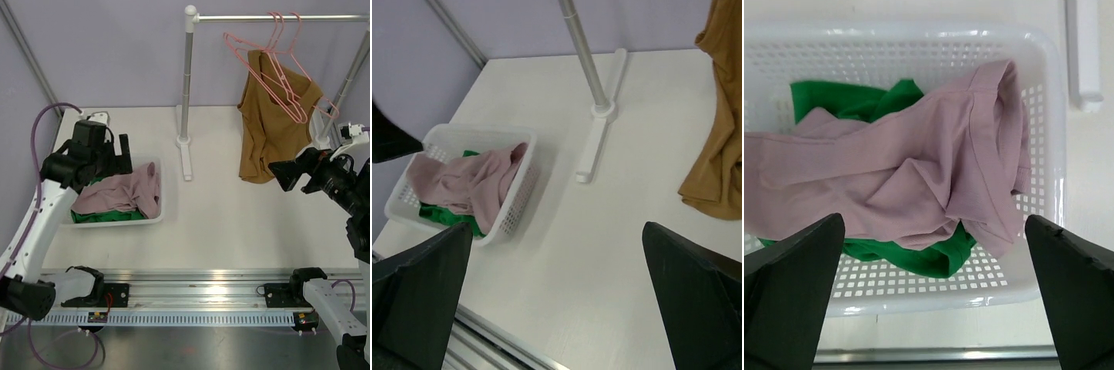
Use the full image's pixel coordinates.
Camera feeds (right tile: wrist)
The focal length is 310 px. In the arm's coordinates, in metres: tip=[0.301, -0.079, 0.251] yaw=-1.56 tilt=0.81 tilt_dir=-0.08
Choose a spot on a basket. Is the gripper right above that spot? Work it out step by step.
Basket: pixel (924, 294)
Spot straight below the gripper: (924, 192)
Gap right in the image ≈ 0.001 m
Gap up in the image ≈ -0.098 m
Image right, in the arm's axes = (cos(yaw), sin(yaw)) = (cos(-1.56), sin(-1.56)) = (0.011, -1.000)
Image up, in the arm's axes = (-sin(yaw), cos(yaw)) = (1.000, 0.011)
Move = gap right × image right + gap up × image up = 0.001 × (0.011, -1.000) + (-0.098) × (1.000, 0.011) = (-0.098, -0.002) m
New position = tip + move = (0.301, -0.079) + (-0.098, -0.002) = (0.203, -0.081) m
Length of the move = √((-0.098)² + (-0.002)²) = 0.098 m
Lined up (within 0.02 m)? 0.098 ≥ 0.02, so no
